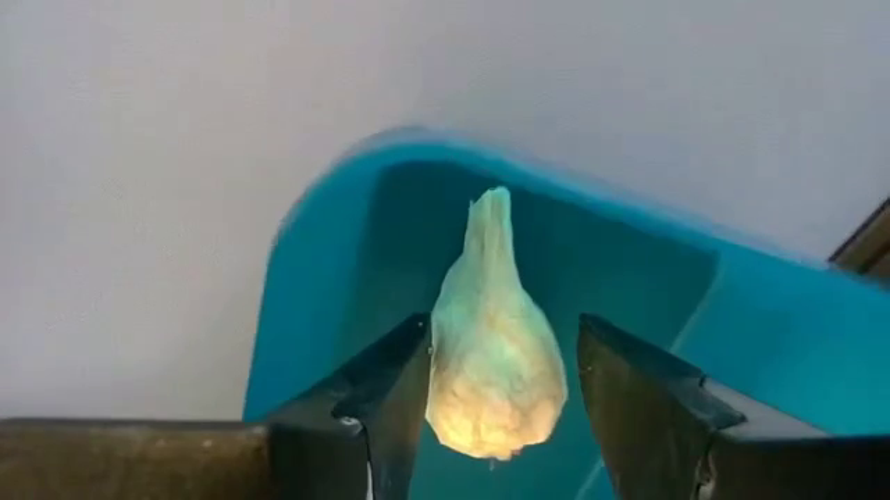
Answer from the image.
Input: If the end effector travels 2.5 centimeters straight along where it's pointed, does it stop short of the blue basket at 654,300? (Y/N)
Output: Y
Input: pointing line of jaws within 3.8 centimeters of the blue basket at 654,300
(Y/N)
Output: N
